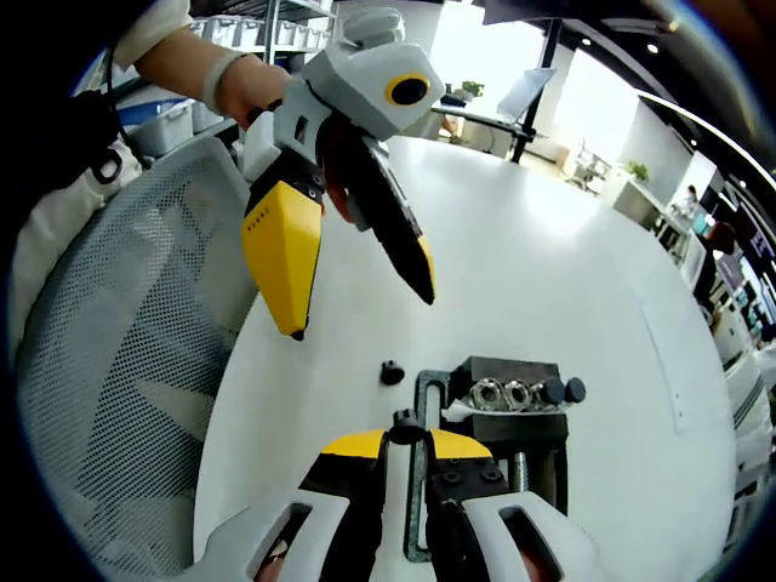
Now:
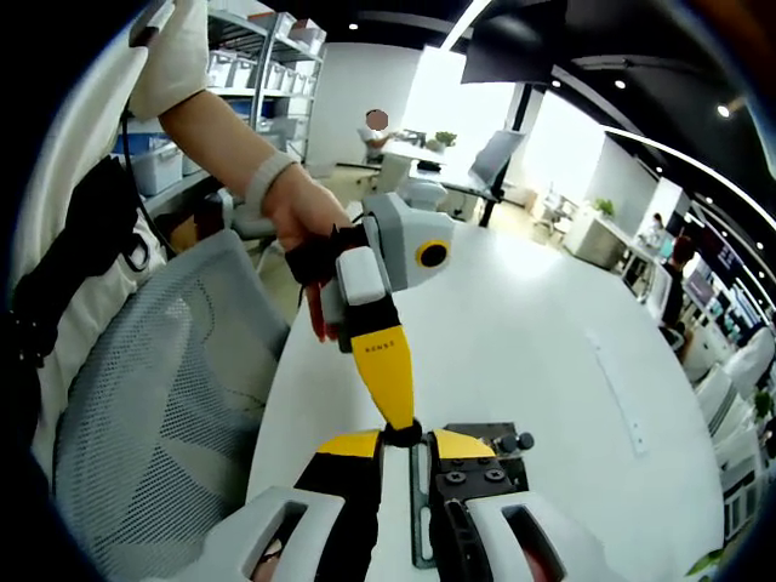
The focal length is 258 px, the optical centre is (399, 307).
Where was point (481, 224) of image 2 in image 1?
[512, 161]
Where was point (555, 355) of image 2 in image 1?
[599, 296]
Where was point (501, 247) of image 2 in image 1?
[535, 184]
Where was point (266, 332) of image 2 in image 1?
hidden
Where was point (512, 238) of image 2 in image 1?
[545, 176]
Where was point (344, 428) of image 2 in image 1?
[331, 359]
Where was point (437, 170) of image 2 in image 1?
[462, 105]
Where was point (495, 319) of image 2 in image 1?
[530, 246]
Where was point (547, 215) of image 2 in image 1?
[579, 172]
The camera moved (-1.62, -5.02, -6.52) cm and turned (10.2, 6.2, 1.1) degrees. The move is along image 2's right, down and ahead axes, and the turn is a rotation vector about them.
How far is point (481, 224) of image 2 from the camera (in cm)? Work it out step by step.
Same point in image 1: (512, 161)
Lens distortion: too large to triangulate
Estimated depth ≈ 92.5 cm
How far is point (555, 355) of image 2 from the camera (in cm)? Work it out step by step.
Same point in image 1: (599, 296)
Lens distortion: too large to triangulate
Estimated depth ≈ 38.7 cm
